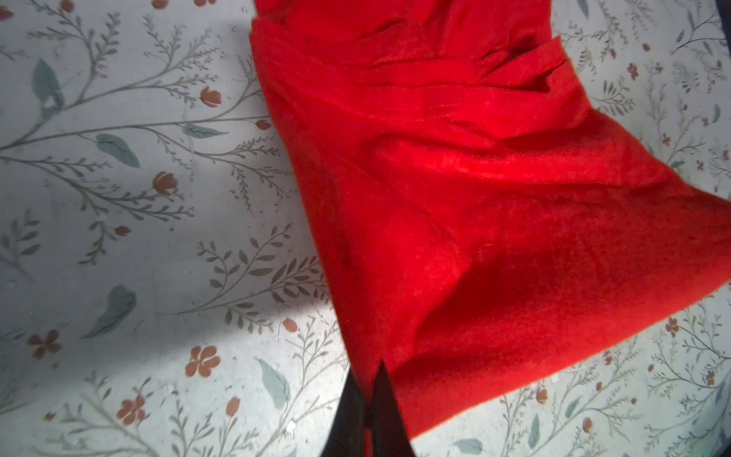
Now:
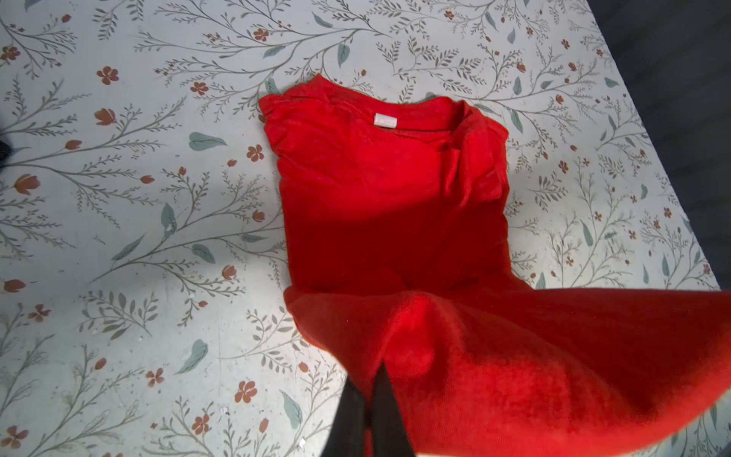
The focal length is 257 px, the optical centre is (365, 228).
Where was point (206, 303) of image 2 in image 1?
[128, 230]
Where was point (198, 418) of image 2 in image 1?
[126, 402]
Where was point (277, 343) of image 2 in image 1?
[249, 291]
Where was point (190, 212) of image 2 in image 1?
[88, 79]
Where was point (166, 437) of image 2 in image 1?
[74, 432]
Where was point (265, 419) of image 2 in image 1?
[235, 398]
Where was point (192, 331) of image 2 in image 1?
[107, 273]
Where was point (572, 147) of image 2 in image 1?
[645, 47]
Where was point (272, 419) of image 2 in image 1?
[246, 397]
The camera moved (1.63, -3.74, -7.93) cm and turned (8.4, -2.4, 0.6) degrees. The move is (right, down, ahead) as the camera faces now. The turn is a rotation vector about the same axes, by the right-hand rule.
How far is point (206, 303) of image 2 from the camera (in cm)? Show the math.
In image 1: (128, 230)
Lens distortion: small
With the camera's turn undone = (128, 230) rotated by (-8.4, 2.4, -0.6) degrees = (145, 270)
Parallax in x = 145 - 206 = -61 px
Pixels from centre = 145 - 365 = -220 px
Depth = (focal length * move right - pixels from centre * move ahead) / parallax = (257 * 1.63 - (-220) * (-7.93)) / (-61) = (418.91 - 1744.6) / (-61) = -1325.69 / (-61) = 21.7 cm
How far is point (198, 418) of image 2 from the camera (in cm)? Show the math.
In image 1: (126, 402)
Lens distortion: small, but non-square pixels can throw off triangulation
Depth: about 20.0 cm
